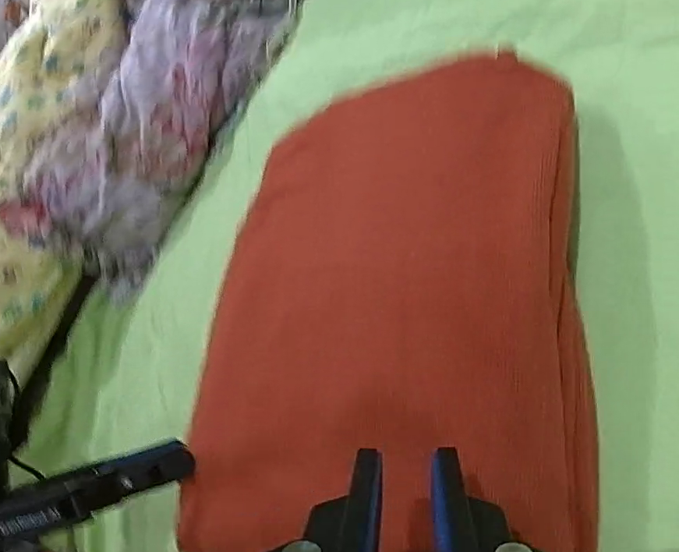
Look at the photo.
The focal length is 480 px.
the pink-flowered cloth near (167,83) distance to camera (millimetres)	524
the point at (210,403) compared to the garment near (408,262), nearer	garment near (408,262)
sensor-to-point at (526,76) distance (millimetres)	205
